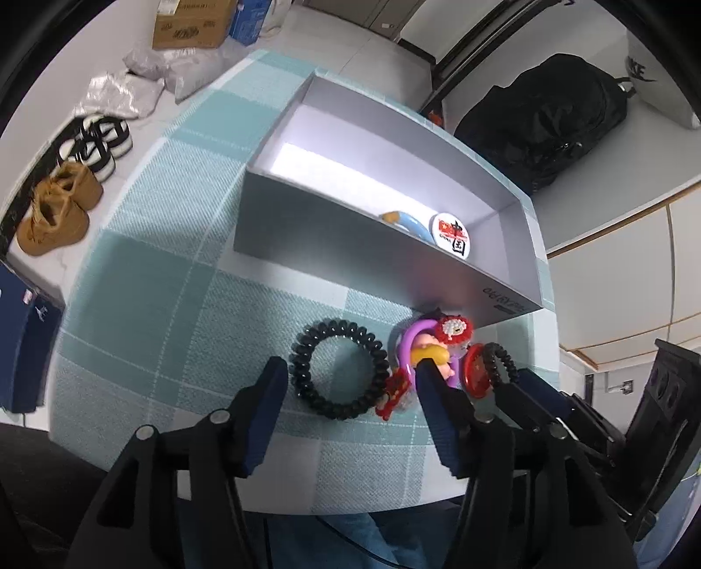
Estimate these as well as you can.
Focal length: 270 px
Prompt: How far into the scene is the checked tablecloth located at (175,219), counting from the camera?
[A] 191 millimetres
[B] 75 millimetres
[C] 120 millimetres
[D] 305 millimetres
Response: C

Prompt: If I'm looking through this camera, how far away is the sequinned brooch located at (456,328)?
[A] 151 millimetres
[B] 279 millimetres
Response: A

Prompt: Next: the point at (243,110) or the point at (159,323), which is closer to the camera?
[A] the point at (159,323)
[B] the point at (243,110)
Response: A

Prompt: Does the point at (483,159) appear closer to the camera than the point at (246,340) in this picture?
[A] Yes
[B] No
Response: B

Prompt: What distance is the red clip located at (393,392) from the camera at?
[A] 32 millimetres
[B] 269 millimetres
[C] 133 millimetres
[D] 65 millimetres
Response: C

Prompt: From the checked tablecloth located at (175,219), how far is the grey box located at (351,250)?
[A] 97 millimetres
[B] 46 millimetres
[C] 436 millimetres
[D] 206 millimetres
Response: A

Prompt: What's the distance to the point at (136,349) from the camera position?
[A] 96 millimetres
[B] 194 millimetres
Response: A

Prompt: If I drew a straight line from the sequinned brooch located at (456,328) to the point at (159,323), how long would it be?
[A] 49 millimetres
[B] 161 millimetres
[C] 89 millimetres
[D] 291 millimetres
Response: B

